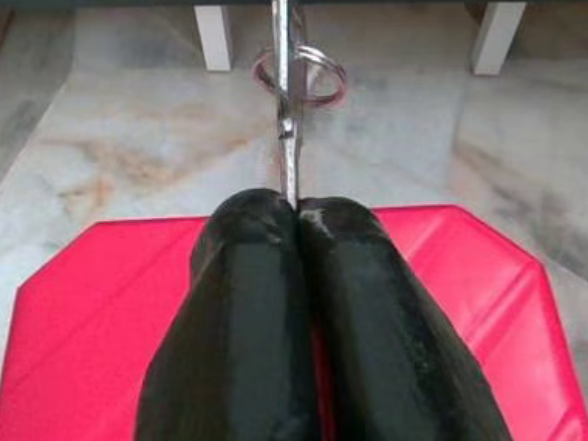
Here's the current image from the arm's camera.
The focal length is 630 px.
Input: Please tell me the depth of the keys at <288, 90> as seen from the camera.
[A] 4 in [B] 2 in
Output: [A] 4 in
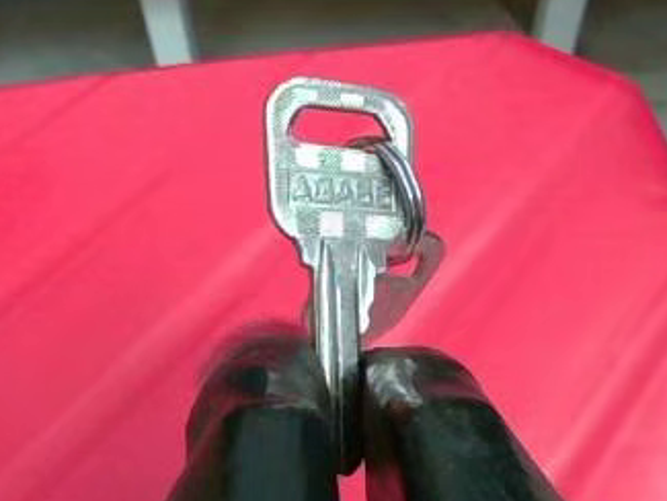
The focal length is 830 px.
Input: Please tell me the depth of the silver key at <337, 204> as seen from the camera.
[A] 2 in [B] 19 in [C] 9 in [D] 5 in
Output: [D] 5 in
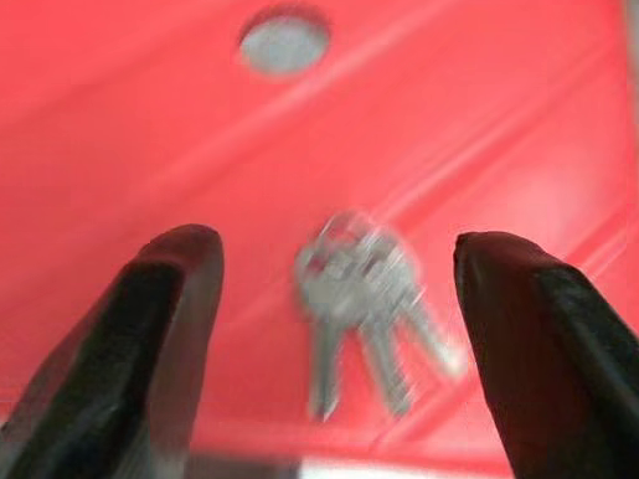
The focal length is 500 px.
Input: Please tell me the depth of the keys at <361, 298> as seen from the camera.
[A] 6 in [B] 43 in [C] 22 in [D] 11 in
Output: [A] 6 in
